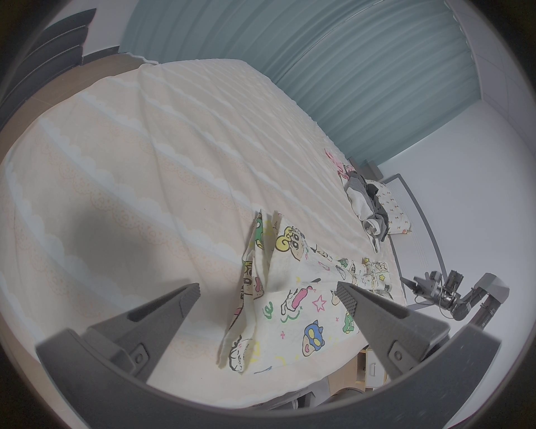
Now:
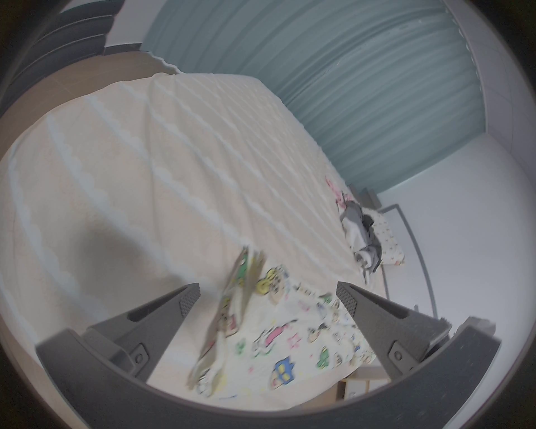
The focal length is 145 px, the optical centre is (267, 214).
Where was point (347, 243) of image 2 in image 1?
[354, 212]
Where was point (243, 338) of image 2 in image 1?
[270, 301]
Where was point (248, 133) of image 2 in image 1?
[242, 110]
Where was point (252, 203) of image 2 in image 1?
[258, 172]
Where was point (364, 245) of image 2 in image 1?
[371, 213]
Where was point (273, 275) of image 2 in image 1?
[290, 233]
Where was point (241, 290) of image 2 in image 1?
[261, 252]
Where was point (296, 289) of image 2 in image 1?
[314, 251]
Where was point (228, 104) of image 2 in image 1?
[218, 85]
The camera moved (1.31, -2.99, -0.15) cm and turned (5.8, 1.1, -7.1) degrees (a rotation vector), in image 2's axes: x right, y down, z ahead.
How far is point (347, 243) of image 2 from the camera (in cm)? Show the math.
In image 1: (354, 212)
Lens distortion: too large to triangulate
Depth by eye: about 57.7 cm
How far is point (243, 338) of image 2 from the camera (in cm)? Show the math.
In image 1: (270, 301)
Lens distortion: too large to triangulate
Depth by eye: about 11.4 cm
